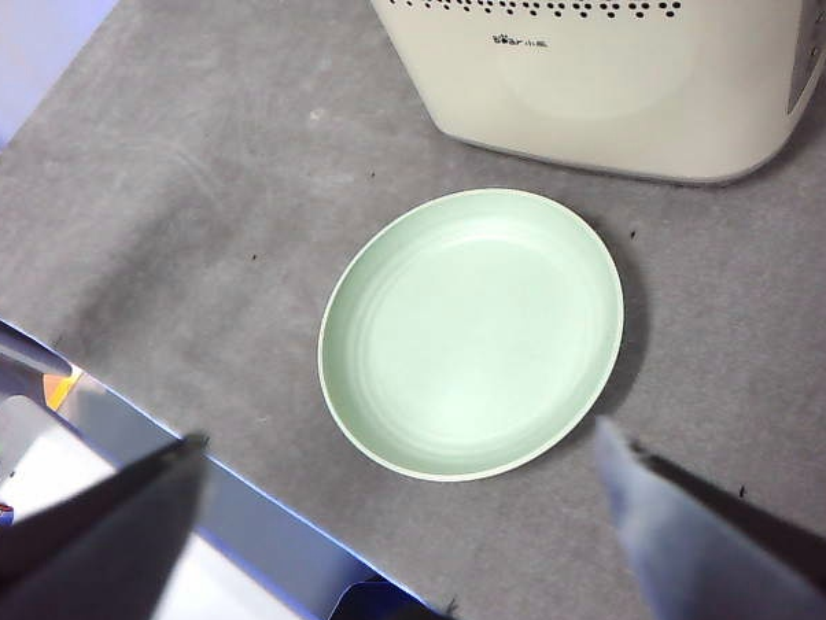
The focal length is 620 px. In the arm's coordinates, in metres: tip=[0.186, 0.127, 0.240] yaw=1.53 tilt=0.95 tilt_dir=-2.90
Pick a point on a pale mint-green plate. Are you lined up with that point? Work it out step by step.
Pale mint-green plate: pixel (472, 323)
Spot straight below the gripper: (564, 591)
Offset right in the picture ≈ -0.039 m
Offset up in the picture ≈ 0.163 m
Picture right, in the arm's axes = (cos(yaw), sin(yaw)) = (cos(1.53), sin(1.53)) = (0.041, 0.999)
Picture up, in the arm's axes = (-sin(yaw), cos(yaw)) = (-0.999, 0.041)
Move = offset right * picture right + offset up * picture up = -0.039 * (0.041, 0.999) + 0.163 * (-0.999, 0.041) = (-0.164, -0.032) m
New position = tip + move = (0.186, 0.127) + (-0.164, -0.032) = (0.022, 0.095) m
Length of the move = sqrt((-0.164)^2 + (-0.032)^2) = 0.167 m
Lined up (within 0.02 m)? 0.167 >= 0.02, so no
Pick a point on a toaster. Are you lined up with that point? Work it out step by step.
Toaster: pixel (689, 89)
Spot straight below the gripper: (564, 591)
Offset right in the picture ≈ 0.101 m
Offset up in the picture ≈ 0.215 m
Picture right, in the arm's axes = (cos(yaw), sin(yaw)) = (cos(1.53), sin(1.53)) = (0.041, 0.999)
Picture up, in the arm's axes = (-sin(yaw), cos(yaw)) = (-0.999, 0.041)
Move = offset right * picture right + offset up * picture up = 0.101 * (0.041, 0.999) + 0.215 * (-0.999, 0.041) = (-0.211, 0.110) m
New position = tip + move = (0.186, 0.127) + (-0.211, 0.110) = (-0.025, 0.237) m
Length of the move = sqrt((-0.211)^2 + 0.110^2) = 0.238 m
Lined up (within 0.02 m)? 0.238 >= 0.02, so no
